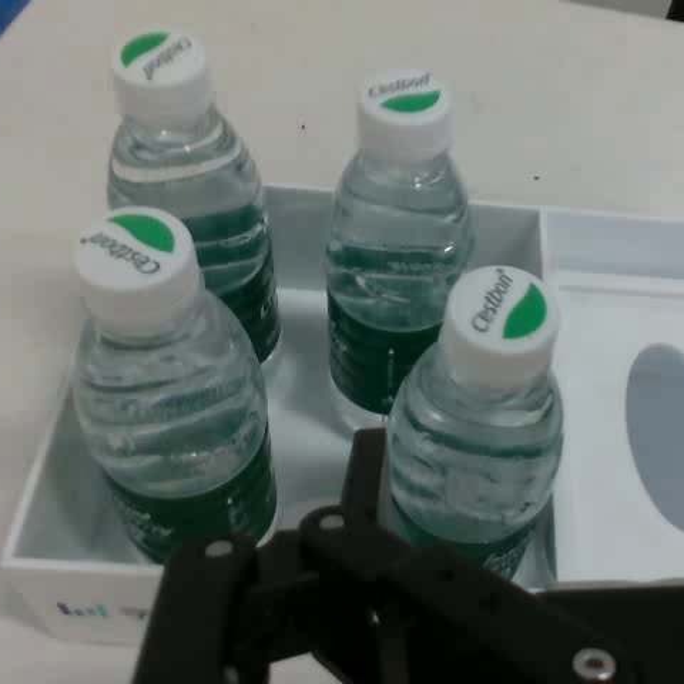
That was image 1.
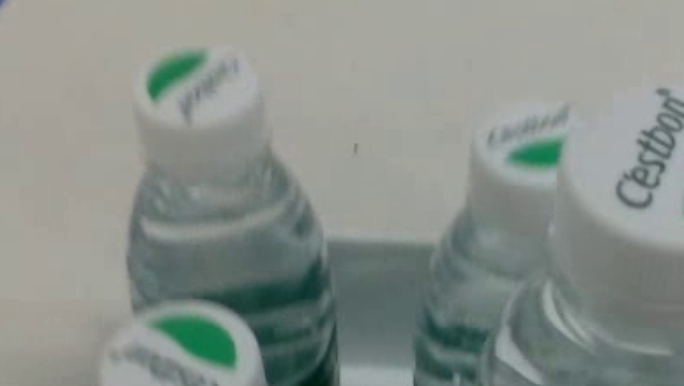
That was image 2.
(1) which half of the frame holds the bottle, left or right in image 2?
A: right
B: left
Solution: A
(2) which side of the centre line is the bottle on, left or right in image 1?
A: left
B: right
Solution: A
